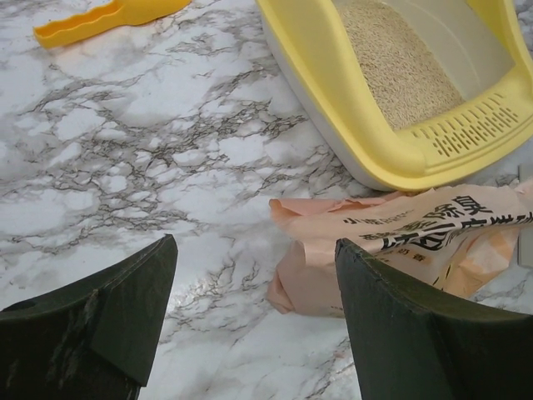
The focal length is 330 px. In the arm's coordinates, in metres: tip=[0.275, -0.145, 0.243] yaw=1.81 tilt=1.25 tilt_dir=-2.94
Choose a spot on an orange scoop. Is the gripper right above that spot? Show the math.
Orange scoop: at (80, 27)
Spot straight below the gripper: (237, 296)
Error right in the picture ≈ -0.221 m
Error up in the picture ≈ 0.335 m
Picture right, in the arm's axes = (cos(yaw), sin(yaw)) = (cos(1.81), sin(1.81)) = (-0.237, 0.972)
Picture up, in the arm's axes = (-sin(yaw), cos(yaw)) = (-0.972, -0.237)
Move = error right · picture right + error up · picture up = -0.221 · (-0.237, 0.972) + 0.335 · (-0.972, -0.237) = (-0.273, -0.294) m
New position = tip + move = (0.275, -0.145) + (-0.273, -0.294) = (0.002, -0.439) m
Length of the move = √((-0.273)² + (-0.294)²) = 0.401 m
Lined up (within 0.02 m)? 0.401 ≥ 0.02, so no
